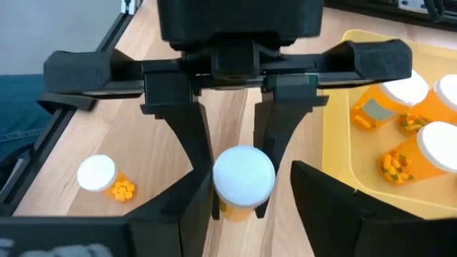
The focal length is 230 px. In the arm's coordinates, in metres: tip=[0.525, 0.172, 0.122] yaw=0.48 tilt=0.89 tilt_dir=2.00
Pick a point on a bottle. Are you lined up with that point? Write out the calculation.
Bottle: pixel (243, 168)
Going straight down, the gripper lands at: (251, 168)
Error right in the picture: about -0.005 m
Error up in the picture: about -0.006 m
Picture right, in the arm's axes = (cos(yaw), sin(yaw)) = (cos(0.48), sin(0.48)) = (0.887, 0.462)
Picture up, in the arm's axes = (-sin(yaw), cos(yaw)) = (-0.462, 0.887)
Move = error right * picture right + error up * picture up = -0.005 * (0.887, 0.462) + (-0.006) * (-0.462, 0.887) = (-0.002, -0.008) m
Goal = tip + move = (0.525, 0.172) + (-0.002, -0.008) = (0.523, 0.164) m
Length of the move = sqrt((-0.002)^2 + (-0.008)^2) = 0.008 m
Lined up (within 0.02 m)? 0.008 < 0.02, so yes
